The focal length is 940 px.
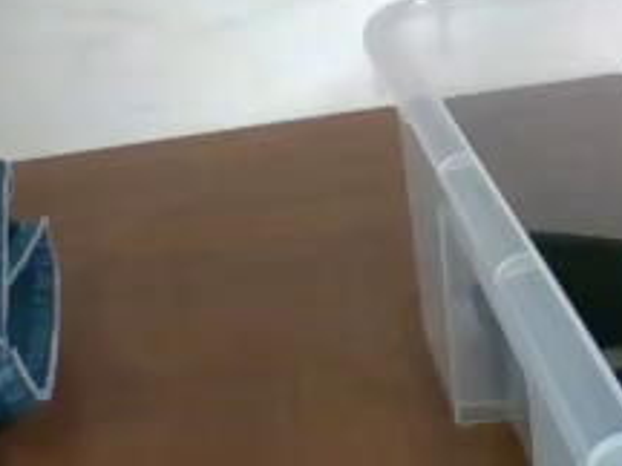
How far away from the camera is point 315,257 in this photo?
481mm

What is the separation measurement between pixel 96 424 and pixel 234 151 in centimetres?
26.5

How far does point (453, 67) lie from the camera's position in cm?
36.6

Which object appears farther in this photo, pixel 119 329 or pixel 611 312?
pixel 119 329

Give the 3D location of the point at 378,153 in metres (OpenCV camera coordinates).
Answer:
(0.037, -0.047, 0.580)

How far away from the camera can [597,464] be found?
0.163 meters

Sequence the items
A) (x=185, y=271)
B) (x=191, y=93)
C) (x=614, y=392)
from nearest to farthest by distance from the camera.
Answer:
(x=614, y=392), (x=185, y=271), (x=191, y=93)

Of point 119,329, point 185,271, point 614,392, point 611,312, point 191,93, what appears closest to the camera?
point 614,392

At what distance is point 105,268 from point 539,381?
1.090ft

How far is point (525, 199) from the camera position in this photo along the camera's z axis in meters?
0.400

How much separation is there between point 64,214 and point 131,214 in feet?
0.139

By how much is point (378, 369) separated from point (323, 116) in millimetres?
273

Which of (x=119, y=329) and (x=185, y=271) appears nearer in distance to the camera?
(x=119, y=329)

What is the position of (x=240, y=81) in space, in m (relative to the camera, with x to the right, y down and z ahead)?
(-0.048, -0.098, 0.619)

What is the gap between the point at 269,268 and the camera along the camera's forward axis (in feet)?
1.550

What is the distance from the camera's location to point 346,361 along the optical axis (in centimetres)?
40.4

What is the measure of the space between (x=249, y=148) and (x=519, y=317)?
16.49 inches

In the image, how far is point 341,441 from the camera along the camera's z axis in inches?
14.22

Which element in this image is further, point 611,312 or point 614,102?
point 614,102

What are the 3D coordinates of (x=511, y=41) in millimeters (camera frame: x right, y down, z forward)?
(70, -69, 366)

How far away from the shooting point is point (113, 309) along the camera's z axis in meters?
0.449

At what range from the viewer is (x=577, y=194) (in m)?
0.402

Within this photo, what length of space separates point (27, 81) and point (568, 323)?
1.581 ft
